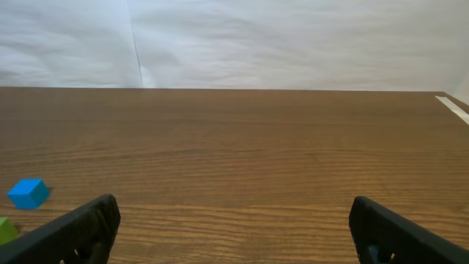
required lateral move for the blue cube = left
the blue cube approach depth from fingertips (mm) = 145
